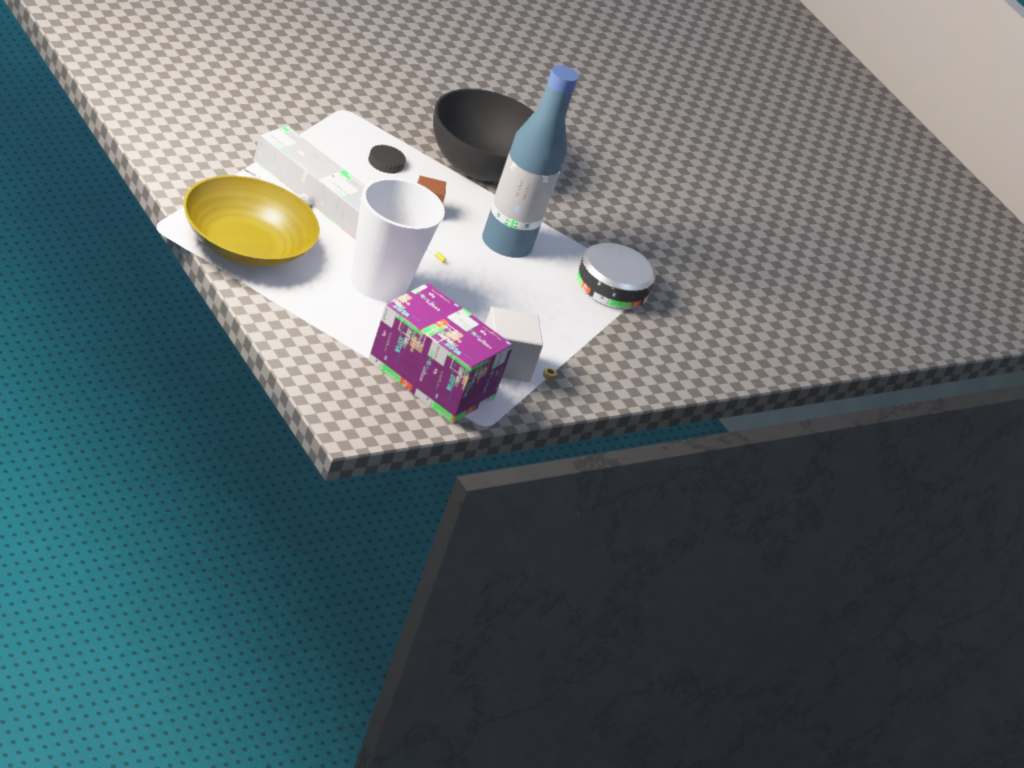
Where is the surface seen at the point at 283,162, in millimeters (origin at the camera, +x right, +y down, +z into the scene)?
(-256, -248, 2936)

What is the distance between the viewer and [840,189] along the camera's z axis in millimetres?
3287

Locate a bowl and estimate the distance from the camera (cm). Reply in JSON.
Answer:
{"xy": [478, 130], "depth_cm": 312.1}

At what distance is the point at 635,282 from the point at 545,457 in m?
0.85

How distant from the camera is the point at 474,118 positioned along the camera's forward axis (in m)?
3.12

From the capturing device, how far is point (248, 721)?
124.89 inches

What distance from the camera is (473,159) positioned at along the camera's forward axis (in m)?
3.01

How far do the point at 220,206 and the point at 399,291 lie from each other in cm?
22.0

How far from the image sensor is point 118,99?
2988mm

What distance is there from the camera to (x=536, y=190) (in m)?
2.91

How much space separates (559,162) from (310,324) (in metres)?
0.35

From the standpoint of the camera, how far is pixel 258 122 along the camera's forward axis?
303.2 cm

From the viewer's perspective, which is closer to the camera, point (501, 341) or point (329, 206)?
point (501, 341)

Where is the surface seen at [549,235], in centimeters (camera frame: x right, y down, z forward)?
(4.3, -17.1, 301.8)

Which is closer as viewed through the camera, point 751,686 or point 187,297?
point 751,686

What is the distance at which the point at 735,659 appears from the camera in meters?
2.80

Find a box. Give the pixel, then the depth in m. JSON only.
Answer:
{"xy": [440, 352], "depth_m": 2.669}

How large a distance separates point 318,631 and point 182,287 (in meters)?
0.70

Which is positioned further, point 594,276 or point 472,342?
point 594,276
